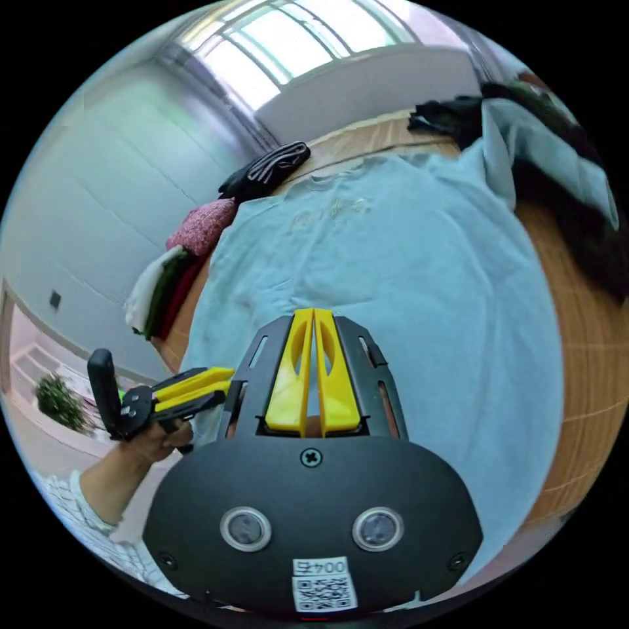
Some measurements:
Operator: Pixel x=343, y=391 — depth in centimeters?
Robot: 7.1 centimeters
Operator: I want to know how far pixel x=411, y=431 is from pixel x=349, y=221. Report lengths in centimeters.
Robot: 35.1 centimeters
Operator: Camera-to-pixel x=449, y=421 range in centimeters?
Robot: 12.5 centimeters
